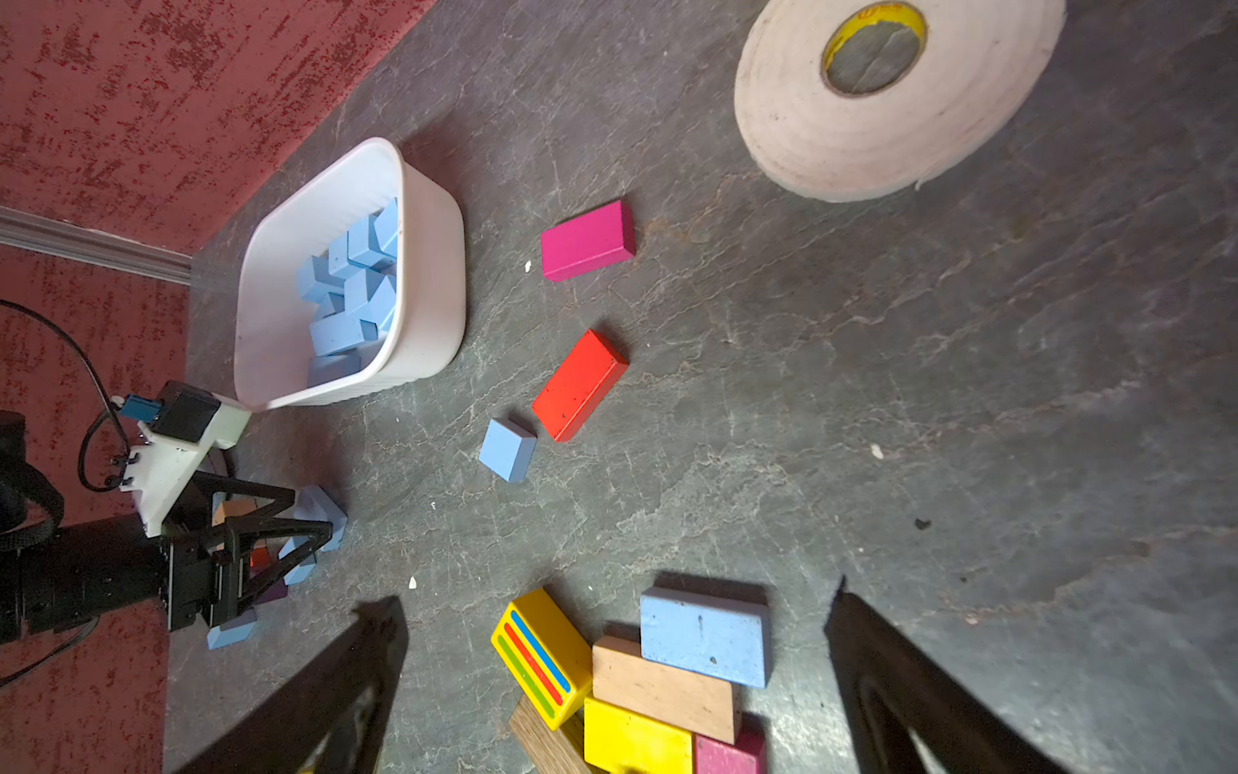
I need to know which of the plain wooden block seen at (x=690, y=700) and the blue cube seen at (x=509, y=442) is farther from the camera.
the blue cube
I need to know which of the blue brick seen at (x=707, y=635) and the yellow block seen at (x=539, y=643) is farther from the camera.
the yellow block
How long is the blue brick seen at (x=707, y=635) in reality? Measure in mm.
61 millimetres
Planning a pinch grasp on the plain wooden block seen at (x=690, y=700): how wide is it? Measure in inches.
1.0 inches
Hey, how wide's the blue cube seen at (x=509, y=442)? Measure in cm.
3.5 centimetres
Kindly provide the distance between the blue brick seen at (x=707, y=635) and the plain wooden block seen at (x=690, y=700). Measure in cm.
3.0 centimetres
